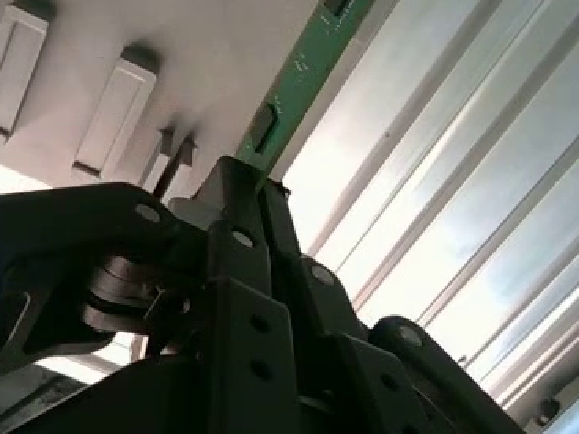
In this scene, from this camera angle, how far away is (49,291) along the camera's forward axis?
0.10m

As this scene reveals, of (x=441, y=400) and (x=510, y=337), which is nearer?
(x=441, y=400)

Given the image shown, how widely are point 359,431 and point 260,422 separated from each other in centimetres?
2.0

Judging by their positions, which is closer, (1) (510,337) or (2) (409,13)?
(2) (409,13)

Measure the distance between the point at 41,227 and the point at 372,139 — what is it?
21.9 centimetres

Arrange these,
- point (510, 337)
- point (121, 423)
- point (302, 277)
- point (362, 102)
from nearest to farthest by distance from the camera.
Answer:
point (121, 423) → point (302, 277) → point (362, 102) → point (510, 337)

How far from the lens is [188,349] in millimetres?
96

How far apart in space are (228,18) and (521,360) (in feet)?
0.83

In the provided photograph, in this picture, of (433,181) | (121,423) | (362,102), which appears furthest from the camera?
(433,181)

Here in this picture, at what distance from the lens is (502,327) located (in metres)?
0.36

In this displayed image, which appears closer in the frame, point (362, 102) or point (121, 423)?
point (121, 423)

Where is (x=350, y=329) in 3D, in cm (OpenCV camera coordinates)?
(1.1, 2.1, 12.0)

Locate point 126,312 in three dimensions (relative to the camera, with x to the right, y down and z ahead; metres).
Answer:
(-0.030, 0.018, 0.112)

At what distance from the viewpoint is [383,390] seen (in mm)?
95

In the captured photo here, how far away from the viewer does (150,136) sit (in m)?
0.27

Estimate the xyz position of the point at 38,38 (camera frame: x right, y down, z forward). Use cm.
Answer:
(-10.0, -7.2, 24.0)

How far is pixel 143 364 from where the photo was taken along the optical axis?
0.09m

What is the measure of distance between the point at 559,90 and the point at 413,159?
0.225 ft

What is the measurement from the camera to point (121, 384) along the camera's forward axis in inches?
3.10

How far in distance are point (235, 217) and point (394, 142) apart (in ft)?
0.57

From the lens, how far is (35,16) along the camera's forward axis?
0.23 meters

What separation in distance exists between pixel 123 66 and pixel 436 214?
6.57 inches

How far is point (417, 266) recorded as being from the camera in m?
0.33
